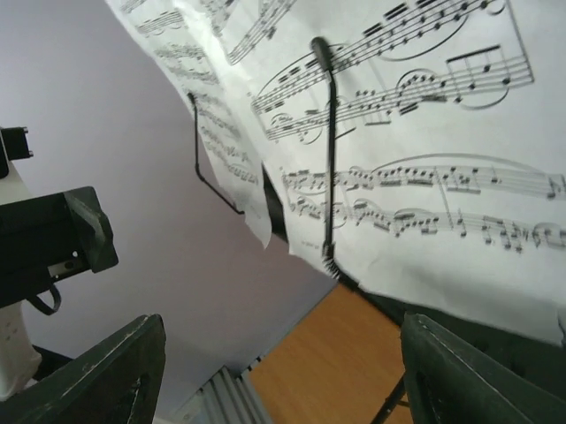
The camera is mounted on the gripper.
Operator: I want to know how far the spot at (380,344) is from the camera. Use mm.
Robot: 659 mm
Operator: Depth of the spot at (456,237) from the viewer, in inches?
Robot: 4.6 in
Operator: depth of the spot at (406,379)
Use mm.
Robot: 94 mm
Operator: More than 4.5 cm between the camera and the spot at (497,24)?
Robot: Yep
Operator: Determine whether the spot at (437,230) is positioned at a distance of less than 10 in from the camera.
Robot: Yep
